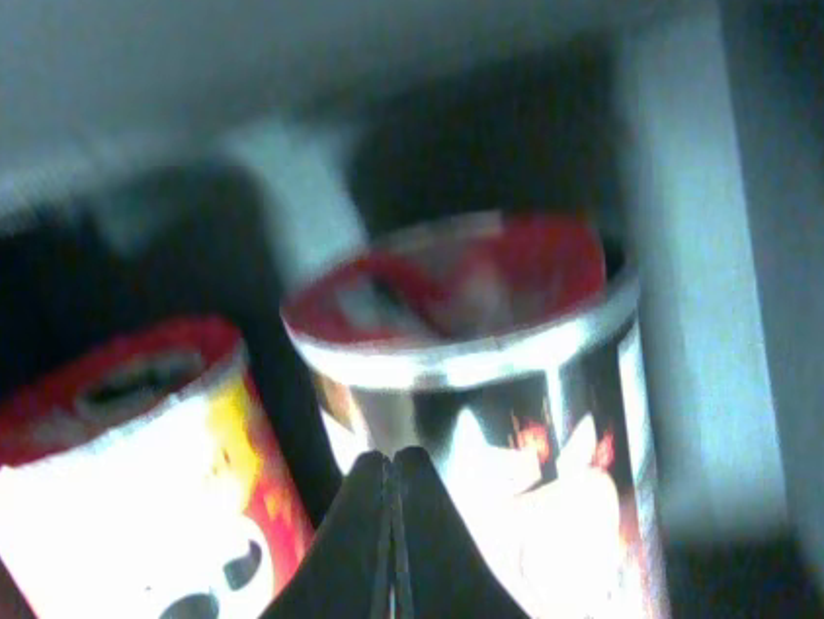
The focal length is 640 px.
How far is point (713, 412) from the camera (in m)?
0.17
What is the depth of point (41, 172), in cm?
9.4
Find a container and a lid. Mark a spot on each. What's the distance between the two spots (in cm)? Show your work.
Container: pixel (494, 381), depth: about 10.8 cm
Lid: pixel (108, 387), depth: about 15.7 cm
Offset in the image plane: about 8.8 cm
Depth offset = 15.7 - 10.8 = 4.9 cm
Total distance = sqrt(offset in the image plane^2 + depth offset^2) = sqrt(8.8^2 + 4.9^2) = 10.1 cm
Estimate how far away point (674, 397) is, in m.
0.17
